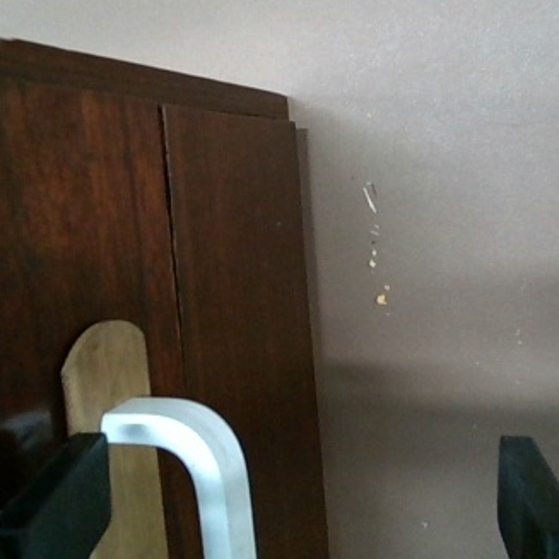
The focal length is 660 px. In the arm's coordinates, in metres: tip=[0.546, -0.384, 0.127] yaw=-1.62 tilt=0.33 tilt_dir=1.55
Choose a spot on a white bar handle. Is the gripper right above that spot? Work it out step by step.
White bar handle: pixel (205, 494)
Where the gripper would land: (425, 310)
Gap right in the image: about -0.018 m
Gap up in the image: about -0.005 m
Image right, in the arm's axes = (cos(yaw), sin(yaw)) = (cos(-1.62), sin(-1.62)) = (-0.049, -0.999)
Image up, in the arm's axes = (-sin(yaw), cos(yaw)) = (0.999, -0.049)
Move = gap right * image right + gap up * image up = -0.018 * (-0.049, -0.999) + (-0.005) * (0.999, -0.049) = (-0.004, 0.018) m
Goal = tip + move = (0.546, -0.384) + (-0.004, 0.018) = (0.542, -0.366) m
Length of the move = sqrt((-0.004)^2 + 0.018^2) = 0.018 m
Lined up (within 0.02 m)? 0.018 < 0.02, so yes
